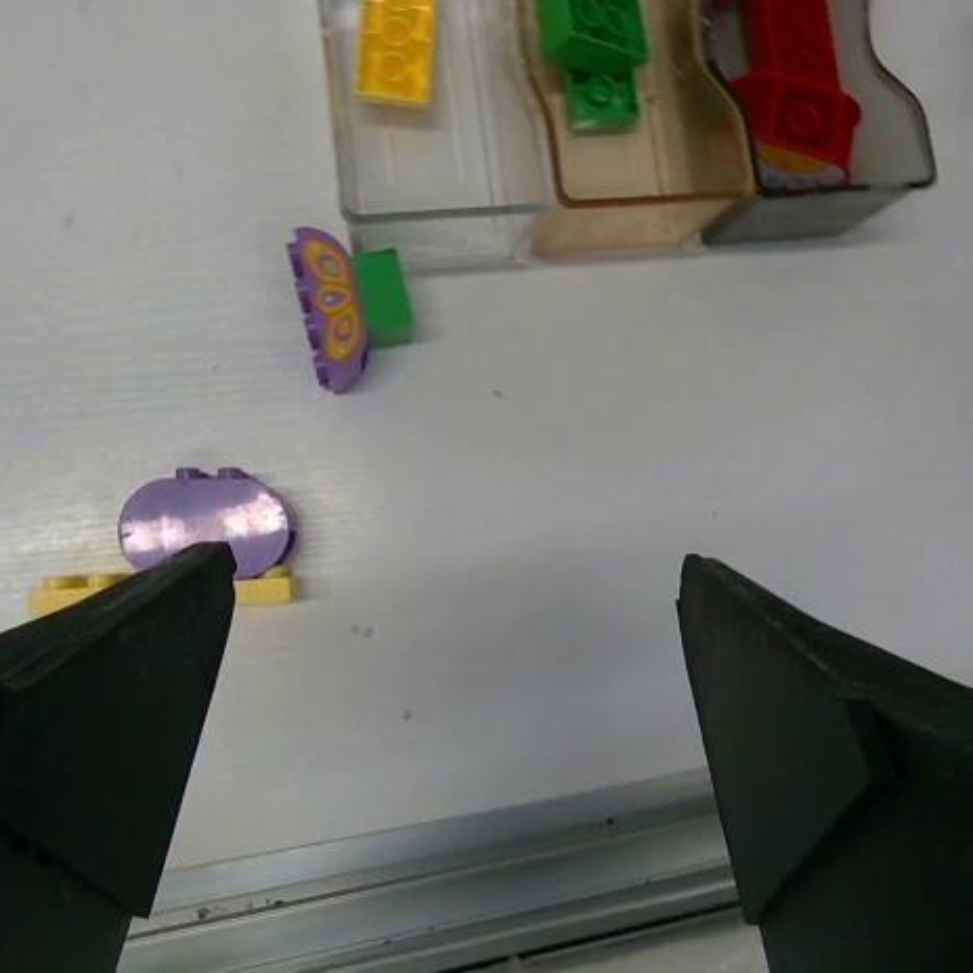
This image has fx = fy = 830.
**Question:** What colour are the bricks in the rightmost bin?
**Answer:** The bricks in the rightmost bin are mostly red.

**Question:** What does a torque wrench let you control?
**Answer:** How tightly a bolt is turned

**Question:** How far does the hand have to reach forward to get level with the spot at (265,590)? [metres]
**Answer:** 0.083 m from the fingertips.

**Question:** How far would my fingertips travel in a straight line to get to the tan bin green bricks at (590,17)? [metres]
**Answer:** Around 0.297 m, I'd say.

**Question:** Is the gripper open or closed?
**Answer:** The gripper is open, with its two fingers wide apart.

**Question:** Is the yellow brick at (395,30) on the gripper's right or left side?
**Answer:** The answer is left.

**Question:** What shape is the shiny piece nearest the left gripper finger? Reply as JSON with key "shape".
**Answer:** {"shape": "rounded oval"}

